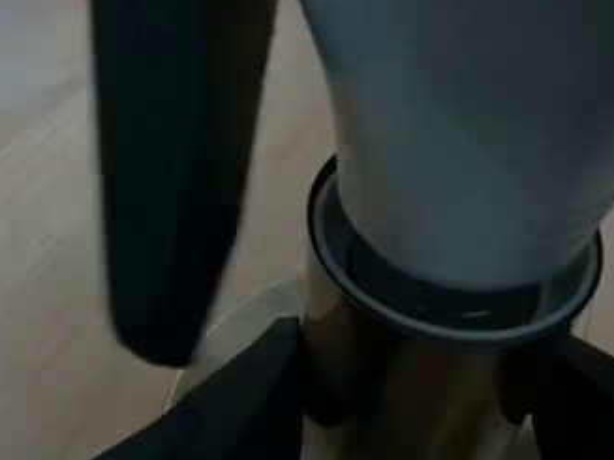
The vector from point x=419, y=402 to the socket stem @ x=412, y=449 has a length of 0.6 inches.
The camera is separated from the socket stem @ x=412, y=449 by 3.6 inches.
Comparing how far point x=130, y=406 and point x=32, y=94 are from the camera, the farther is point x=32, y=94.
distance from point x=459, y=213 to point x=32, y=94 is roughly 8.6 inches
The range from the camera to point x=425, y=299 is 2.8 inches.
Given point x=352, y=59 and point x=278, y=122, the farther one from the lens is point x=278, y=122.
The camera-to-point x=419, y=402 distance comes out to 3.2 inches.
